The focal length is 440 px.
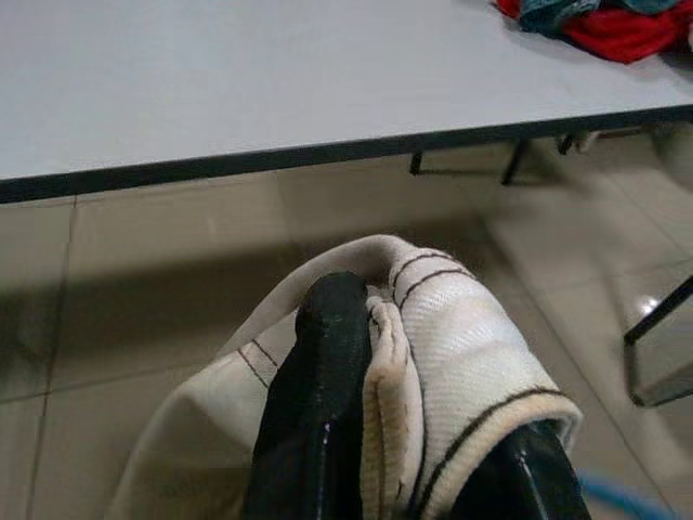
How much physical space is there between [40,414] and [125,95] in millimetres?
791

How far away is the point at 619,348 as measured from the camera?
3.363 ft

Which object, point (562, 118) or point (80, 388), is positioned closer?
point (562, 118)

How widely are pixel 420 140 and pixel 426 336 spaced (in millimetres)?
248

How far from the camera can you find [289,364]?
0.224 ft

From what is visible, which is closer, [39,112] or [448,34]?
[39,112]

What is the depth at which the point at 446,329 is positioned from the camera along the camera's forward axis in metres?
0.066

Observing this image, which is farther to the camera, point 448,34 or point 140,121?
point 448,34

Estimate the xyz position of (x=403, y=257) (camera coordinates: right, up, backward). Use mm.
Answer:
(10, 1, -89)

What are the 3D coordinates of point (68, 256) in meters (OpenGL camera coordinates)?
(-0.672, 0.012, -1.034)

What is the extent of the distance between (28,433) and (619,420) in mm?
1163

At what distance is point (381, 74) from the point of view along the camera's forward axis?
33.8 cm

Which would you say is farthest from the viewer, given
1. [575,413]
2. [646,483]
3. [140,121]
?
[646,483]

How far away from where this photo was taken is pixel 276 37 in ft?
1.208

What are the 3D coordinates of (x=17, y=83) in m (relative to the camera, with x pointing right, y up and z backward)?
(-0.232, 0.123, -0.303)

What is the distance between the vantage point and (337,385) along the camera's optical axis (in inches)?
2.37

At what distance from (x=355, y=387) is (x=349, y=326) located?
12mm

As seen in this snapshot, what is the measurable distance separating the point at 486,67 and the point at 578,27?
0.344 ft

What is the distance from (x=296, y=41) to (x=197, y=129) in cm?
14.1

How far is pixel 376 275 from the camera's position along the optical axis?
0.097 meters

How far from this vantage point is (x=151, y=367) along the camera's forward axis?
2.901 ft

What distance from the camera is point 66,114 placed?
282 millimetres

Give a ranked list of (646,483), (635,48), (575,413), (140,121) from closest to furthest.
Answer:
(575,413)
(140,121)
(635,48)
(646,483)
